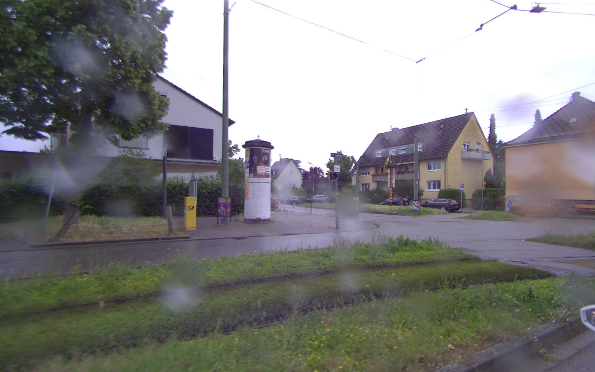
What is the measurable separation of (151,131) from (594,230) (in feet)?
52.9

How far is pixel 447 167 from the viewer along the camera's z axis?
4244cm

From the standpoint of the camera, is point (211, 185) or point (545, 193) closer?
point (211, 185)

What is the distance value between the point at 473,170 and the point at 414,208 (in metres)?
26.3

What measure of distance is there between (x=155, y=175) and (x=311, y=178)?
39.0 m

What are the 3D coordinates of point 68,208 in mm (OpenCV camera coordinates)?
(-8620, 717, 11401)

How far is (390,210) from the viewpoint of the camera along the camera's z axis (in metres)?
26.4

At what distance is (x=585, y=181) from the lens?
88.8 ft

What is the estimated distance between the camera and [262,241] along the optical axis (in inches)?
610

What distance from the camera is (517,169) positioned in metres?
31.2

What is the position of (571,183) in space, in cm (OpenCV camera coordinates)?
(2484, -40, 2784)

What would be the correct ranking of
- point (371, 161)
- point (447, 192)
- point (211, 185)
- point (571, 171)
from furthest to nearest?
1. point (371, 161)
2. point (447, 192)
3. point (571, 171)
4. point (211, 185)

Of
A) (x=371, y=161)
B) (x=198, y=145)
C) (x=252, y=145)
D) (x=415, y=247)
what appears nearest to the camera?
(x=415, y=247)

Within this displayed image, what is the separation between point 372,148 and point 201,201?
4429 cm

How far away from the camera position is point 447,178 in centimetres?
4240

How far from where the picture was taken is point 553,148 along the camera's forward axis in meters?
29.0

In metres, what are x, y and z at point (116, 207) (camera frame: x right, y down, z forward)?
(-9.84, 0.97, 16.36)

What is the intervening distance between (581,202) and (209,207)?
104ft

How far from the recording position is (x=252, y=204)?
15.4 m

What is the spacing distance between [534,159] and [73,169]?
36948mm

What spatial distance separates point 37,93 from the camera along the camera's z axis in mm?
12104

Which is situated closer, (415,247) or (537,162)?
(415,247)

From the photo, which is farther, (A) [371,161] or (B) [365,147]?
(B) [365,147]
